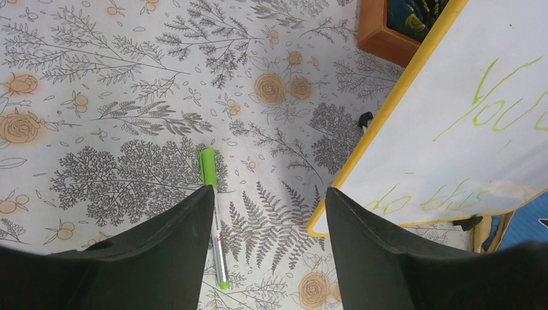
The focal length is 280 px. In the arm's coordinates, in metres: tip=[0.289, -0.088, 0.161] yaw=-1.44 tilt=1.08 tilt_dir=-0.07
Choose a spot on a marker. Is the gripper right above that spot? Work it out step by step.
Marker: at (208, 153)
Going straight down, the gripper lands at: (220, 199)
Gap right in the image ≈ -0.016 m
Gap up in the image ≈ 0.046 m
Image right, in the arm's axes = (cos(yaw), sin(yaw)) = (cos(-1.44), sin(-1.44)) = (0.130, -0.991)
Image up, in the arm's axes = (-sin(yaw), cos(yaw)) = (0.991, 0.130)
Move = gap right × image right + gap up × image up = -0.016 × (0.130, -0.991) + 0.046 × (0.991, 0.130) = (0.044, 0.022) m
Goal = tip + move = (0.289, -0.088) + (0.044, 0.022) = (0.333, -0.066) m
Length of the move = √(0.044² + 0.022²) = 0.049 m
Lined up (within 0.02 m)? 0.049 ≥ 0.02, so no
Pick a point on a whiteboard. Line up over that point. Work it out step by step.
Whiteboard: at (452, 164)
Going straight down, the gripper lands at: (220, 199)
Gap right in the image ≈ 0.188 m
Gap up in the image ≈ 0.033 m
Image right, in the arm's axes = (cos(yaw), sin(yaw)) = (cos(-1.44), sin(-1.44)) = (0.130, -0.991)
Image up, in the arm's axes = (-sin(yaw), cos(yaw)) = (0.991, 0.130)
Move = gap right × image right + gap up × image up = 0.188 × (0.130, -0.991) + 0.033 × (0.991, 0.130) = (0.057, -0.182) m
Goal = tip + move = (0.289, -0.088) + (0.057, -0.182) = (0.346, -0.270) m
Length of the move = √(0.057² + (-0.182)²) = 0.191 m
Lined up before the move (within 0.02 m)? 0.191 ≥ 0.02, so no
